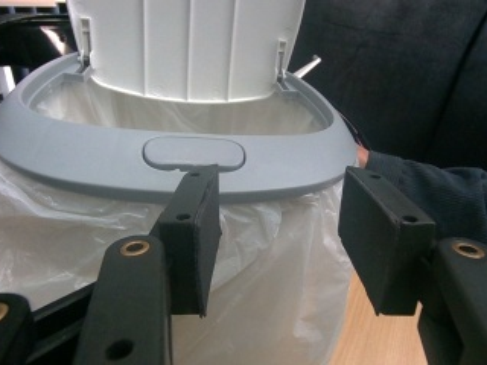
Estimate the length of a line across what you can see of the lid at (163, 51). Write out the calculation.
Physical span ≈ 15.6 cm
Edge pixels: (81, 51), (289, 51)
Span in pixels = 289 - 81 = 208 px
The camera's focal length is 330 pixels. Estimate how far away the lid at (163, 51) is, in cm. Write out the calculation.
Distance = focal length * physical span / span in pixels = 330 * 15.6 / 208 = 24.8 cm
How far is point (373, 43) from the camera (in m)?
1.223
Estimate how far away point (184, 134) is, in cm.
14.0
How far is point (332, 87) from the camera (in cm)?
135.4
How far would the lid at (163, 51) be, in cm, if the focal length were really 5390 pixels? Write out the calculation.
Distance = focal length * physical span / span in pixels = 5390 * 15.6 / 208 = 404.2 cm
